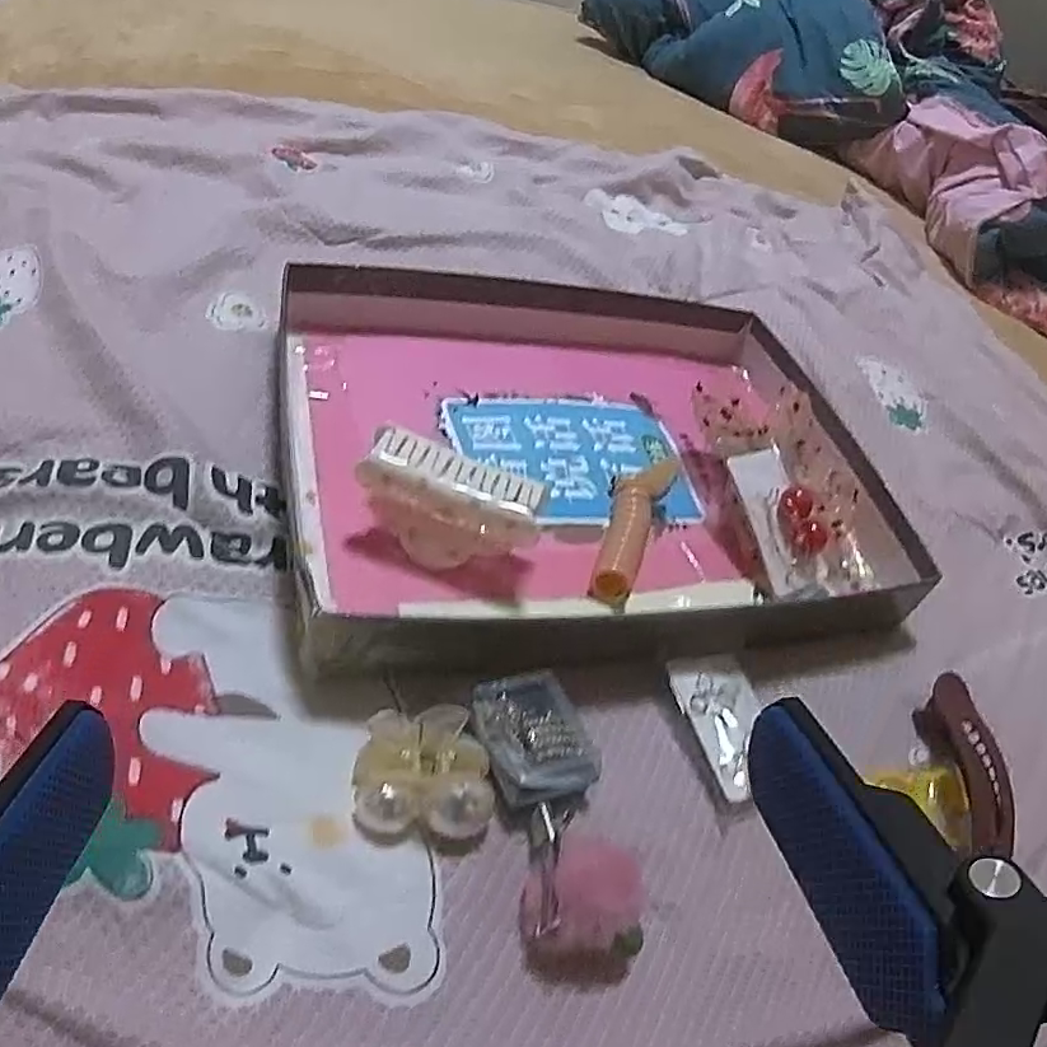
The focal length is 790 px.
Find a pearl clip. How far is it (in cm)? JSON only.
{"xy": [422, 775], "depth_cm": 23.0}
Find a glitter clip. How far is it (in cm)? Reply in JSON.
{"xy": [537, 739], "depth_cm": 24.8}
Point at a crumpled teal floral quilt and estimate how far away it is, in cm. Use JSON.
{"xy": [849, 24], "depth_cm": 96.0}
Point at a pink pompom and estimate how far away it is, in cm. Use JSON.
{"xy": [582, 896], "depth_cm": 20.1}
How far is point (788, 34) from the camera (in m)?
1.015
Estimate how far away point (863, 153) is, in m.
1.020
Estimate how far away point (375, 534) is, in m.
0.323
